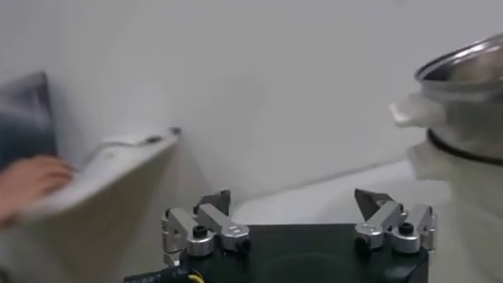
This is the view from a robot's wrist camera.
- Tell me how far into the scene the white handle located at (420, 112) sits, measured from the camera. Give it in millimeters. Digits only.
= 306
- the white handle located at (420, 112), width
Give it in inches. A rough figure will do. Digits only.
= 2
